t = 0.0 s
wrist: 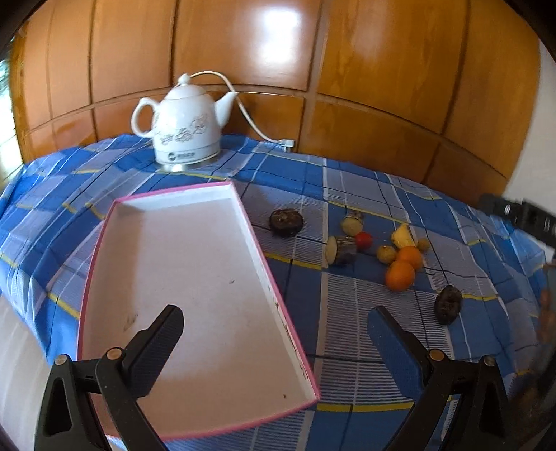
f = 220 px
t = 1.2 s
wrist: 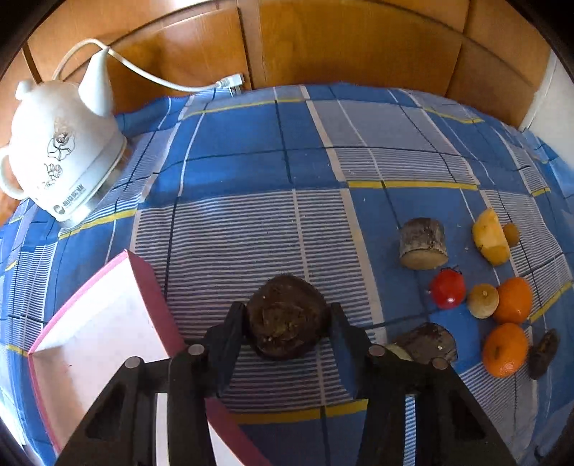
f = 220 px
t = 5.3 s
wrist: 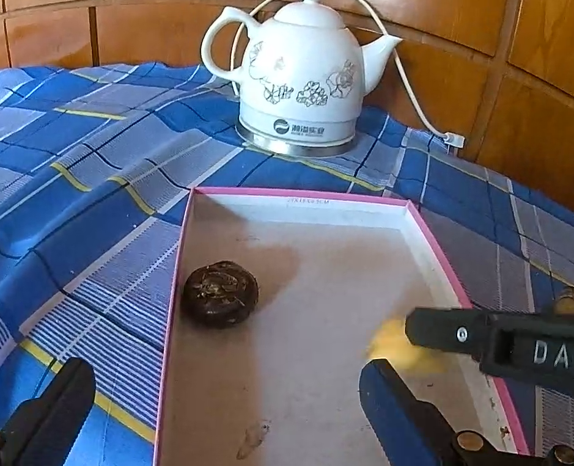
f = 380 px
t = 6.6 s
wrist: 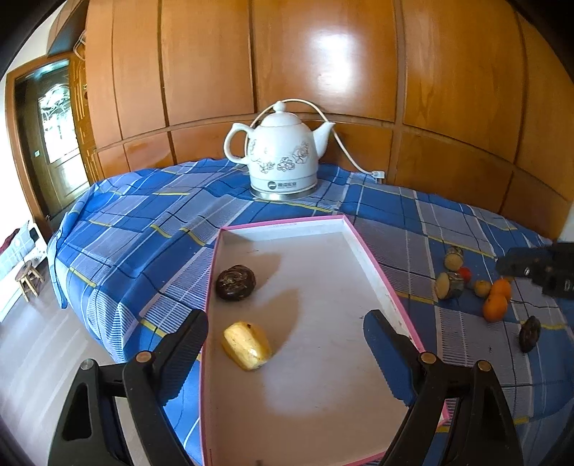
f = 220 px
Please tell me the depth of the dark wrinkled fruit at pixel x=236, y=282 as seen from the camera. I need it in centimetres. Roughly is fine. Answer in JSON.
{"value_cm": 23}
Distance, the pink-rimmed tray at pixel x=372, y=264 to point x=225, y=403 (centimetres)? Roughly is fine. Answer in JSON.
{"value_cm": 21}
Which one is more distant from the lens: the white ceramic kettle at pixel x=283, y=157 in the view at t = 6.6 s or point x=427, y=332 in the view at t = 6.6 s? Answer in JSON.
{"value": "white ceramic kettle at pixel x=283, y=157 in the view at t = 6.6 s"}
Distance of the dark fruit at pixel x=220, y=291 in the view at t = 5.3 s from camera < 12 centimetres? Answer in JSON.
{"value": false}
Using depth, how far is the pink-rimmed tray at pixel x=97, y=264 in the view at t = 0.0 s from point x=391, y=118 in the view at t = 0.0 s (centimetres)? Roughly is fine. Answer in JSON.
{"value_cm": 65}
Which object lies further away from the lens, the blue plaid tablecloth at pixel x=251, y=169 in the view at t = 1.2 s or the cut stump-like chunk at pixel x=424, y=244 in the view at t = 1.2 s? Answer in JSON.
{"value": "blue plaid tablecloth"}
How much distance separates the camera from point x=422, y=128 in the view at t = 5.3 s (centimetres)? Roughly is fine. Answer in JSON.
{"value_cm": 55}
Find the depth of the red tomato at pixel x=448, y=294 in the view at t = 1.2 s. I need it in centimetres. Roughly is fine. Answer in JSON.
{"value_cm": 11}
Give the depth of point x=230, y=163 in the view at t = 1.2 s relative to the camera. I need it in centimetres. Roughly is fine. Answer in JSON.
{"value_cm": 18}
